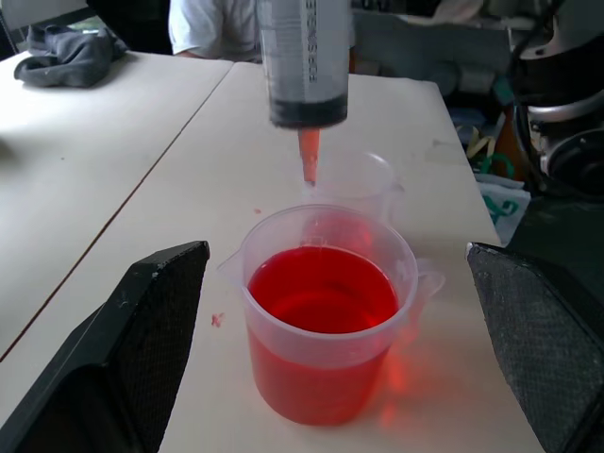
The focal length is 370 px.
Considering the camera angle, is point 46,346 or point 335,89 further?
point 46,346

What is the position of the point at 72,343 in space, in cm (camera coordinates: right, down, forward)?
(-3.7, 1.8, 6.0)

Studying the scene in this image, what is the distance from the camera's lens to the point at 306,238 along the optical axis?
0.802 feet

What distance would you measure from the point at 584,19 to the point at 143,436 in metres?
0.33

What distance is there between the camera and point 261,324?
17.4 centimetres

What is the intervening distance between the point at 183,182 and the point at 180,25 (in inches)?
26.60

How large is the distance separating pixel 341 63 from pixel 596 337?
0.17 meters

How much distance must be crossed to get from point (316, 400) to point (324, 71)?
0.18 m

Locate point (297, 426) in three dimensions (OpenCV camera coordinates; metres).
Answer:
(-0.002, 0.121, 0.230)

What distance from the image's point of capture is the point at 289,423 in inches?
9.10

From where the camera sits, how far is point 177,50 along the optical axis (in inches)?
35.53

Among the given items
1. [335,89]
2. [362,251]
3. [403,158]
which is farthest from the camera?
[403,158]

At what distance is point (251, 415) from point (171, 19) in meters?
0.98

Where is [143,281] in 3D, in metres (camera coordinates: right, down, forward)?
(-0.030, 0.010, 0.071)

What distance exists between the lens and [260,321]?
172 mm

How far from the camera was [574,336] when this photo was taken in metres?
0.06

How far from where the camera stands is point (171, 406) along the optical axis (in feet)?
0.24

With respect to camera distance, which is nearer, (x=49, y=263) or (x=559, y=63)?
(x=559, y=63)

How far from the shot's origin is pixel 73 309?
28.3 centimetres

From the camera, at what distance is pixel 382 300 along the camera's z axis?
0.753 ft

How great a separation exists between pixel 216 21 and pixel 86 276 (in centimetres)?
82.1

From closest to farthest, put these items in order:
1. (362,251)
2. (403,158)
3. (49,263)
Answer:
(362,251)
(49,263)
(403,158)

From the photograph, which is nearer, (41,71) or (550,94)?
(550,94)
